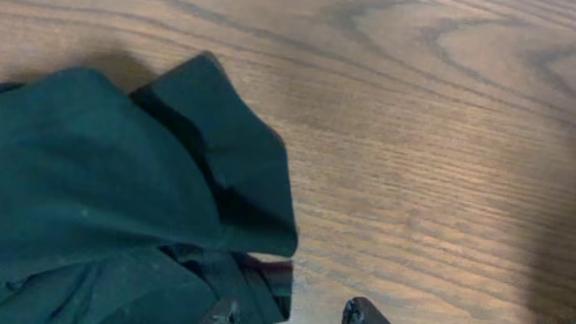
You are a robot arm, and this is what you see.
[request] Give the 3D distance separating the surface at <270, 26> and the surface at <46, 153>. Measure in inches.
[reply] 8.8in
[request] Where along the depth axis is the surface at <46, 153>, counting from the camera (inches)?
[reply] 12.6in
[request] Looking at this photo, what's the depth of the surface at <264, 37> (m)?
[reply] 0.416m
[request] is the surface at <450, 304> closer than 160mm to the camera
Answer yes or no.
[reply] no
